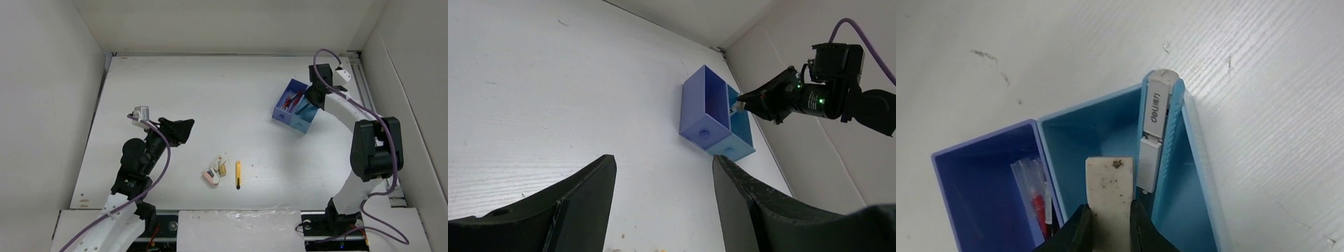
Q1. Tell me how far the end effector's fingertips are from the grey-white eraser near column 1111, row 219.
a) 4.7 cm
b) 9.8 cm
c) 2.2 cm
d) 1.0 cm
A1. d) 1.0 cm

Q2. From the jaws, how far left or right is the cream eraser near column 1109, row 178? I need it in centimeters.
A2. Left by 0.1 cm

